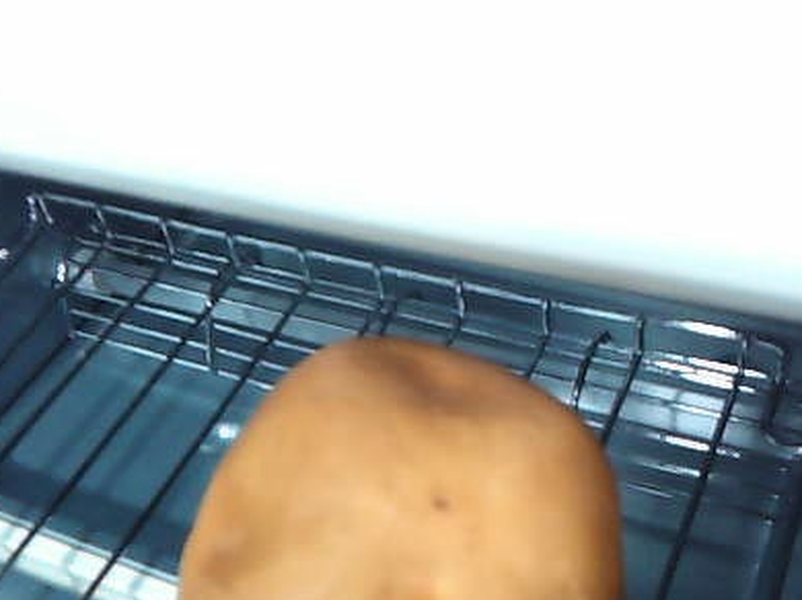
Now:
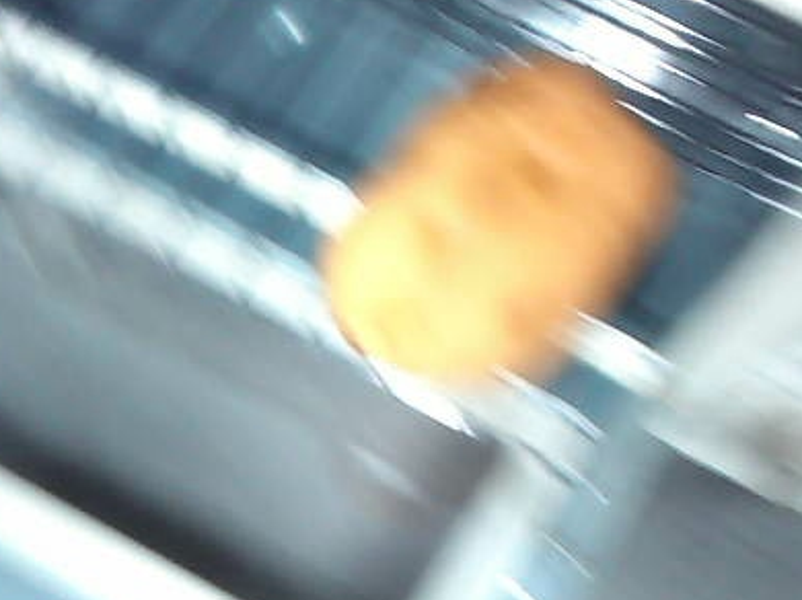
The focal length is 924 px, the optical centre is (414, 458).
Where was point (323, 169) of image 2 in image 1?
hidden
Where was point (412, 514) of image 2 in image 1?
out of view
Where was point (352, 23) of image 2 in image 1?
hidden
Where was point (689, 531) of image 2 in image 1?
out of view
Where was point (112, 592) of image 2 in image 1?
out of view
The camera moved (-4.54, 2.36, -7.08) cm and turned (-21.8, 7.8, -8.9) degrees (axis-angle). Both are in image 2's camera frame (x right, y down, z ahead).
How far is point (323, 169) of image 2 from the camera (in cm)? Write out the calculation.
Same point in image 1: hidden, so can't triangulate
Estimated depth: about 32.8 cm
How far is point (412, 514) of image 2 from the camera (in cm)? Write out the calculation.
Same point in image 1: out of view, so can't triangulate
Estimated depth: about 32.1 cm
